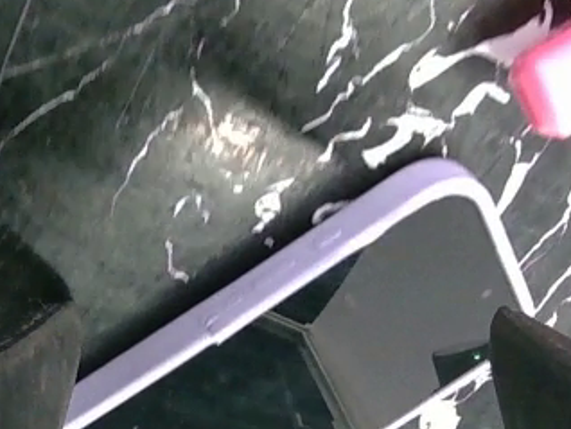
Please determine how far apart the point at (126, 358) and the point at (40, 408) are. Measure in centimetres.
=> 3.5cm
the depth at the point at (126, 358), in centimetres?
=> 16.0cm
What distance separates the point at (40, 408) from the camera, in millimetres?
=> 126mm
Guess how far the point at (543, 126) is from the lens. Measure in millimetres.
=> 145mm
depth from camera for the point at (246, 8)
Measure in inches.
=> 5.0in
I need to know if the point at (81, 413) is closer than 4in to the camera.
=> no
